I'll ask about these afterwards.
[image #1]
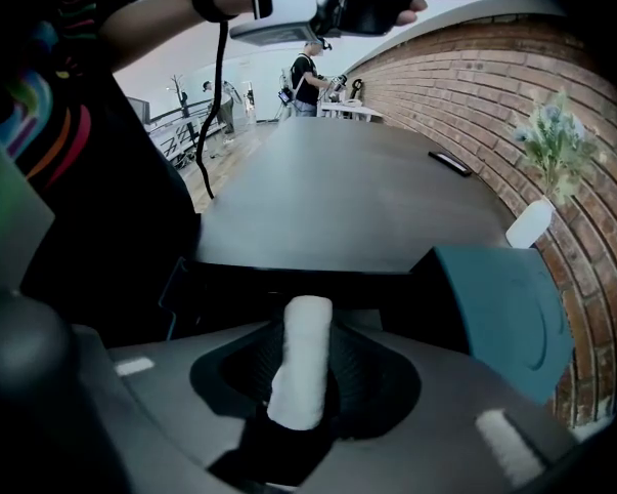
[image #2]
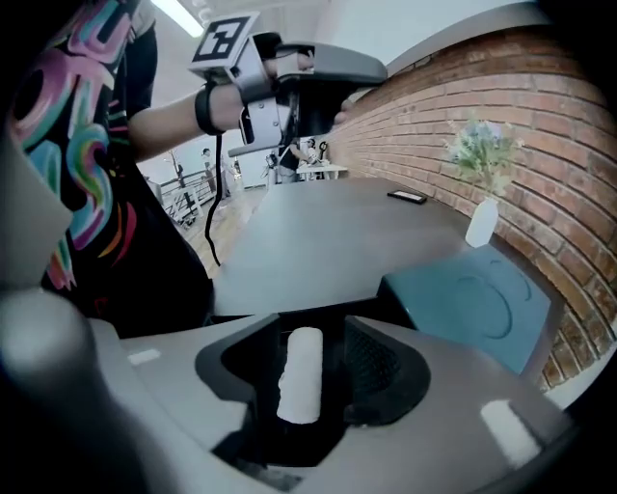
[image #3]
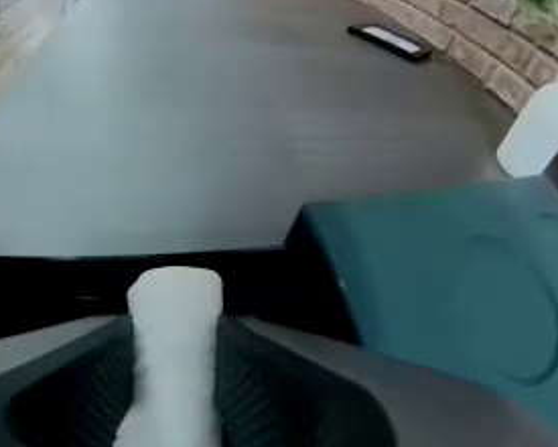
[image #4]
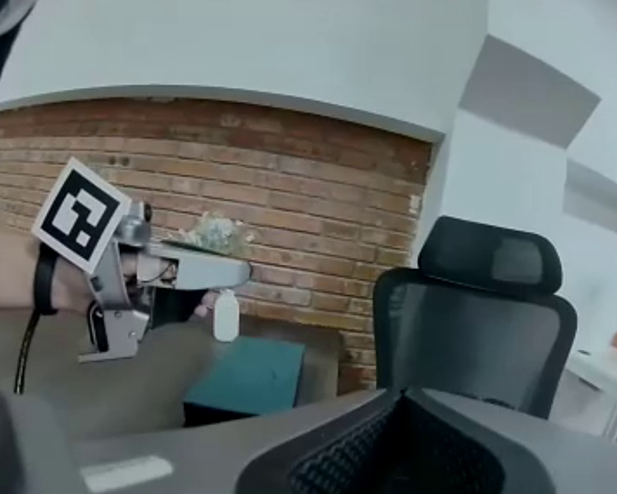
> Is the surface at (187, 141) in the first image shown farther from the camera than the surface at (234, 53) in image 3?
Yes.
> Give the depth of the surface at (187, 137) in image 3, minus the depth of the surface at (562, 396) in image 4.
-468 millimeters.
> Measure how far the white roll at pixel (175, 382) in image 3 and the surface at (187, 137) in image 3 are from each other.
220 millimeters.
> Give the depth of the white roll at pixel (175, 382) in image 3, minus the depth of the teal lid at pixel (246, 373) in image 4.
-330 millimeters.
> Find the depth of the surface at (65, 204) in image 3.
187 millimeters.
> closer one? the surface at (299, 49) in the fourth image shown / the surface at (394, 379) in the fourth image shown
The surface at (394, 379) in the fourth image shown.
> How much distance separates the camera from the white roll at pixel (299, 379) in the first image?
82 millimeters.
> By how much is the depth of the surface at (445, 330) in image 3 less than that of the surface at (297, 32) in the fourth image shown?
552 millimeters.
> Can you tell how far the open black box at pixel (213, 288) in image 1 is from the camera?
156 millimeters.
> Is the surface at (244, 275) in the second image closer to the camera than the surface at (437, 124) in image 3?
Yes.
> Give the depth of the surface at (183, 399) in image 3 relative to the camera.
99 millimeters.
